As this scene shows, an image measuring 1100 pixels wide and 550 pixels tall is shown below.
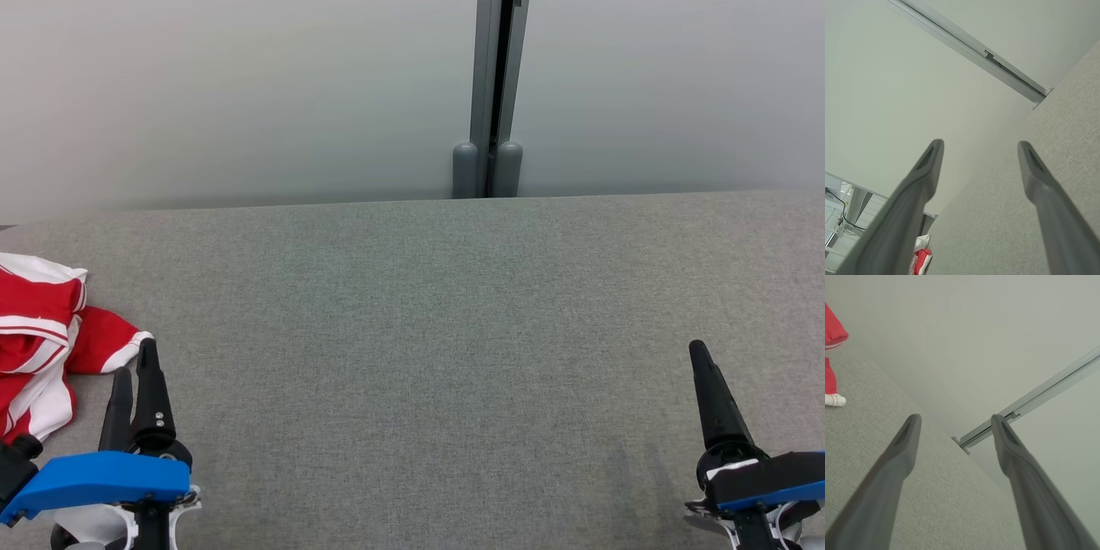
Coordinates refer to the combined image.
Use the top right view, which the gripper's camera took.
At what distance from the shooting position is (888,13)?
58.8 cm

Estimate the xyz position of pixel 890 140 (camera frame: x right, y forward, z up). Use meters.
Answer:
(-0.333, 0.903, -0.014)

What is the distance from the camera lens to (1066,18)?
1.643 ft

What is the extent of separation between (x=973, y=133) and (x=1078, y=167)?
60.4 centimetres

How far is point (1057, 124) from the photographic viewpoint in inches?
11.05

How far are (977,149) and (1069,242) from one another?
801mm

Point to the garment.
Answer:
(922, 258)

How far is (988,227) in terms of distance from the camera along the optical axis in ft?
1.032

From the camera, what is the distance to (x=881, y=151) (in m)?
0.956

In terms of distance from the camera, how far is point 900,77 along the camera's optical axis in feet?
2.312

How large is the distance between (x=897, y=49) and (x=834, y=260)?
9.810 feet

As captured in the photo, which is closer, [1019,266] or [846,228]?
[1019,266]

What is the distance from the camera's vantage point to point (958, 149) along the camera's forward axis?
86.9 cm

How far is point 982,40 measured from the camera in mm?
582

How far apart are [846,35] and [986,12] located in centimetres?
47.5

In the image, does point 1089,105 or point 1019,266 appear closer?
point 1019,266

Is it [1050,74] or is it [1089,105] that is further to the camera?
[1050,74]

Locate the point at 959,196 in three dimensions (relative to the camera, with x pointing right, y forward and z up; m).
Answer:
(-0.007, 0.563, -0.175)
